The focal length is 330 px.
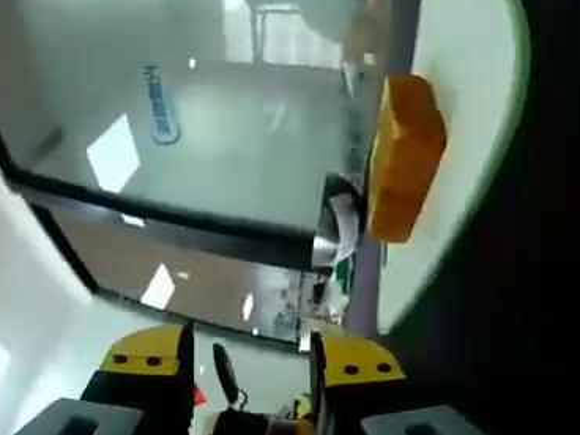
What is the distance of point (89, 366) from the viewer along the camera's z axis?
64.03 inches

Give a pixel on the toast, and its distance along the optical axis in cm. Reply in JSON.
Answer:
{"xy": [404, 152], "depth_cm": 19.5}

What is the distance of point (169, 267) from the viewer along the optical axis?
1.55 m

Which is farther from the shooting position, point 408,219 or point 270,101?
point 270,101

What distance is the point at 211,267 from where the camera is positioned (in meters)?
1.48

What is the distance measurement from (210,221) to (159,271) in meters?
0.71

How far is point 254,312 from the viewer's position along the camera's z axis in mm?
1697

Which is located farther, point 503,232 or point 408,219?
point 408,219

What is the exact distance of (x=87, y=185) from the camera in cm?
110.8

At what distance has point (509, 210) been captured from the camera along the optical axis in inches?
4.25

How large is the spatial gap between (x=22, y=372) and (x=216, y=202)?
1.81 m

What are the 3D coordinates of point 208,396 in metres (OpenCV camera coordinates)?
(-0.408, 0.991, 1.597)

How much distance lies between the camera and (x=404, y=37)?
36.4 centimetres

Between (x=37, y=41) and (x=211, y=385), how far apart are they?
1.77 metres

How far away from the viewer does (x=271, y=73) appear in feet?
2.22

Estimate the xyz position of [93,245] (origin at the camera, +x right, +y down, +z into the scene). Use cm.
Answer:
(-103.8, 17.8, 156.4)

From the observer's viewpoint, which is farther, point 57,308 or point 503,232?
point 57,308

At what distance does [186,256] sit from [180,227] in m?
0.43
